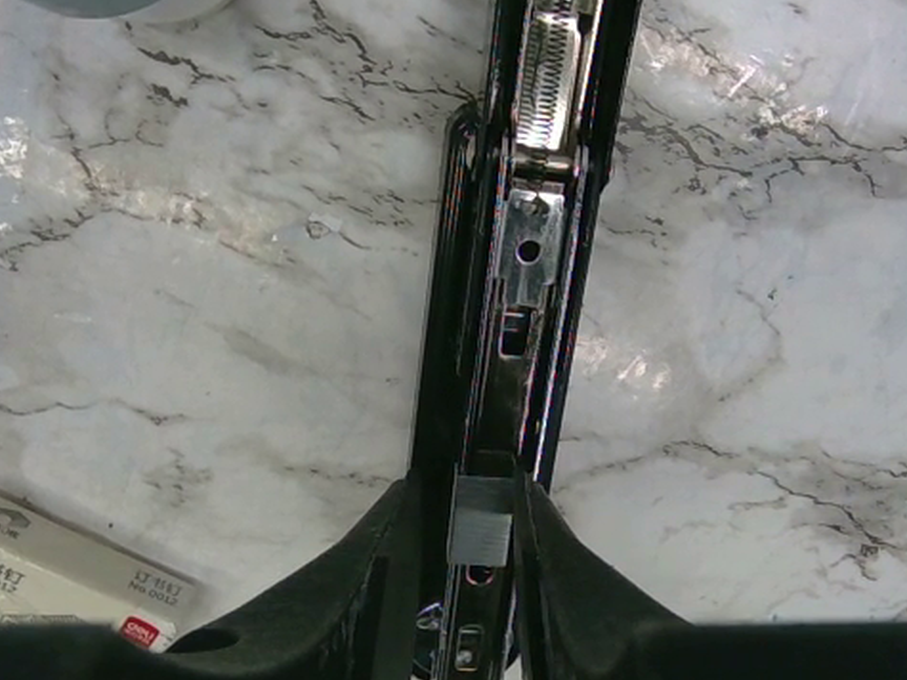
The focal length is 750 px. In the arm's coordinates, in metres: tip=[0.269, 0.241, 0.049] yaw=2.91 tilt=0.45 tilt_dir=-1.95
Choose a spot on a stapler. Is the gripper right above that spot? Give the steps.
Stapler: at (526, 279)
Going straight down, the gripper lands at: (466, 486)
Gap right in the image: about 0.012 m
Gap up in the image: about 0.042 m
Image right, in the arm's axes = (cos(yaw), sin(yaw)) = (cos(2.91), sin(2.91)) = (-0.973, 0.230)
Image up, in the arm's axes = (-sin(yaw), cos(yaw)) = (-0.230, -0.973)
Move = gap right * image right + gap up * image up = 0.012 * (-0.973, 0.230) + 0.042 * (-0.230, -0.973) = (-0.021, -0.038) m
Target = tip + move = (0.269, 0.241) + (-0.021, -0.038) = (0.248, 0.203) m
Length of the move = sqrt((-0.021)^2 + (-0.038)^2) = 0.043 m
Lined up (within 0.02 m)? 0.043 >= 0.02, so no
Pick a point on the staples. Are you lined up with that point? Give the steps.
Staples: at (482, 518)
Going straight down, the gripper lands at: (466, 486)
Gap right in the image: about 0.003 m
Gap up in the image: about -0.008 m
Image right, in the arm's axes = (cos(yaw), sin(yaw)) = (cos(2.91), sin(2.91)) = (-0.973, 0.230)
Image up, in the arm's axes = (-sin(yaw), cos(yaw)) = (-0.230, -0.973)
Move = gap right * image right + gap up * image up = 0.003 * (-0.973, 0.230) + (-0.008) * (-0.230, -0.973) = (-0.001, 0.008) m
Target = tip + move = (0.269, 0.241) + (-0.001, 0.008) = (0.268, 0.249) m
Length of the move = sqrt((-0.001)^2 + 0.008^2) = 0.008 m
Lined up (within 0.02 m)? 0.008 < 0.02, so yes
